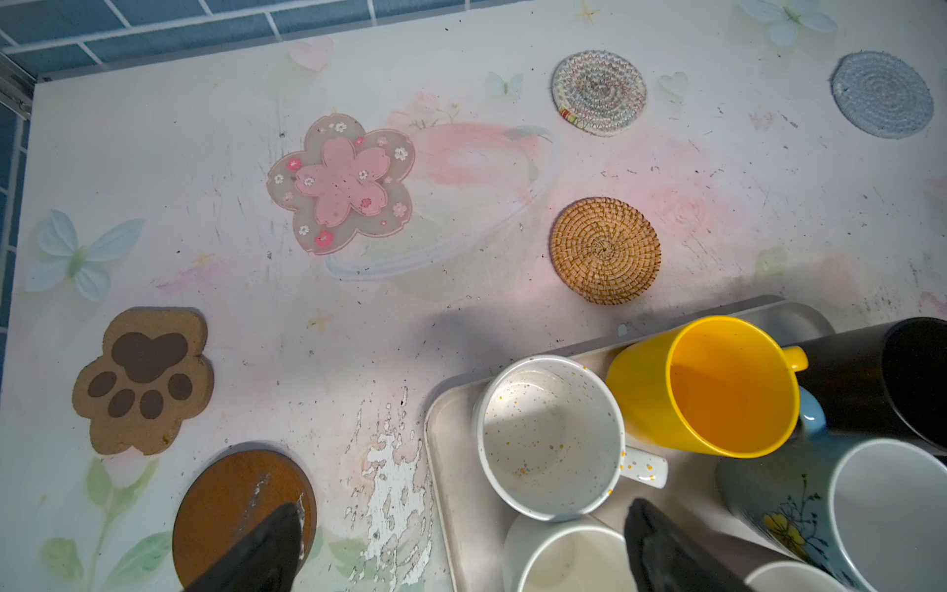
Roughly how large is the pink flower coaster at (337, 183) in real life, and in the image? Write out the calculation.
Actual size ≈ 15.0 cm
Edge pixels: (274, 201), (414, 158)
Size in pixels = √((414 - 274)² + (201 - 158)²) = 146 px
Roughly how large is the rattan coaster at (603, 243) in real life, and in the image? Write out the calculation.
Actual size ≈ 10.7 cm
Edge pixels: (558, 217), (651, 282)
Size in pixels = √((651 - 558)² + (282 - 217)²) = 113 px
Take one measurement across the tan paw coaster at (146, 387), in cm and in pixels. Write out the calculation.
Actual size ≈ 12.1 cm
Edge pixels: (142, 308), (142, 452)
Size in pixels = 452 - 308 = 144 px
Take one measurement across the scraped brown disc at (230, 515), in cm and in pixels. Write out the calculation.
Actual size ≈ 11.5 cm
Edge pixels: (174, 526), (315, 501)
Size in pixels = √((315 - 174)² + (526 - 501)²) = 143 px
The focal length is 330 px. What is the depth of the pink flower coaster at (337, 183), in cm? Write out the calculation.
Depth = focal length × actual size / size in pixels = 330 × 15.0 / 146 = 33.9 cm
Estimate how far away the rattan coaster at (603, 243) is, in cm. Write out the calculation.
Depth = focal length × actual size / size in pixels = 330 × 10.7 / 113 = 31.2 cm
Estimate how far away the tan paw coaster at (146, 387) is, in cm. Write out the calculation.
Depth = focal length × actual size / size in pixels = 330 × 12.1 / 144 = 27.7 cm
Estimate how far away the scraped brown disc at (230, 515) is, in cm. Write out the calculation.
Depth = focal length × actual size / size in pixels = 330 × 11.5 / 143 = 26.5 cm
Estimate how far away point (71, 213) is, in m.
0.337
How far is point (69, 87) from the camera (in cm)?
37.6
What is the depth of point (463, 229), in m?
0.335
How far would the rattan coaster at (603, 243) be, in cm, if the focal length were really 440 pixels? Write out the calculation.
Depth = focal length × actual size / size in pixels = 440 × 10.7 / 113 = 41.7 cm
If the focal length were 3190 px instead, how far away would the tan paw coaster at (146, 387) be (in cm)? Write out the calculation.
Depth = focal length × actual size / size in pixels = 3190 × 12.1 / 144 = 268.0 cm
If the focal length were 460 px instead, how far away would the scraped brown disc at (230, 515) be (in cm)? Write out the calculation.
Depth = focal length × actual size / size in pixels = 460 × 11.5 / 143 = 37.0 cm
